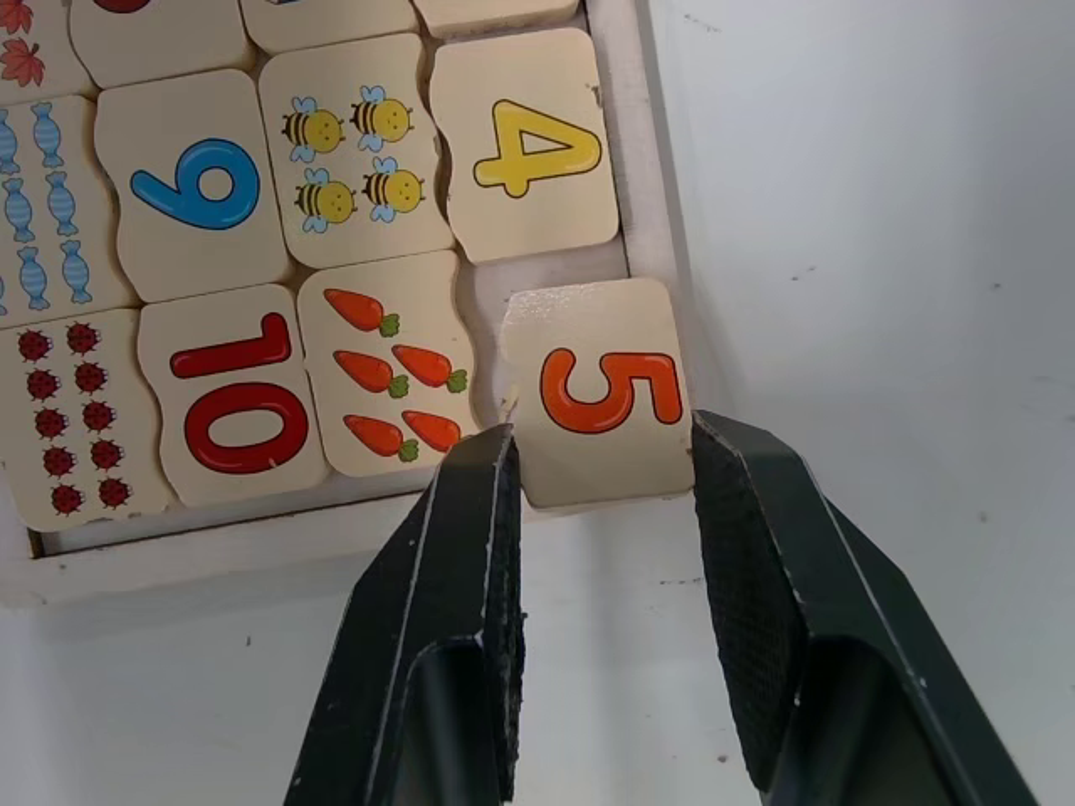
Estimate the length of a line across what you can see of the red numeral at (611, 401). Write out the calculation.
Real size ≈ 1.2 cm
Edges: (610, 430), (614, 353)
Apparent size = sqrt((614 - 610)^2 + (430 - 353)^2) = 77 px
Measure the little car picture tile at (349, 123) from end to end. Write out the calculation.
Real size ≈ 3.4 cm
Edges: (337, 46), (372, 258)
Apparent size = sqrt((372 - 337)^2 + (258 - 46)^2) = 215 px
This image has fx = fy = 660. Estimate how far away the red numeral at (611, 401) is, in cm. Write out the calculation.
Distance from the camera = focal length * real size / apparent size = 660 * 1.2 / 77 = 10.3 cm
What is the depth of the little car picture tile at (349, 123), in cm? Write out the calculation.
Distance from the camera = focal length * real size / apparent size = 660 * 3.4 / 215 = 10.4 cm
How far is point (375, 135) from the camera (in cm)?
10.6
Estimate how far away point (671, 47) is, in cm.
10.8
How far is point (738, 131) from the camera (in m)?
0.109
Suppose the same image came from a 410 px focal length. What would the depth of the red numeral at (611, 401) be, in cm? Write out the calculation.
Distance from the camera = focal length * real size / apparent size = 410 * 1.2 / 77 = 6.4 cm
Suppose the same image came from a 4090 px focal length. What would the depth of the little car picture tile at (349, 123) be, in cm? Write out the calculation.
Distance from the camera = focal length * real size / apparent size = 4090 * 3.4 / 215 = 64.7 cm
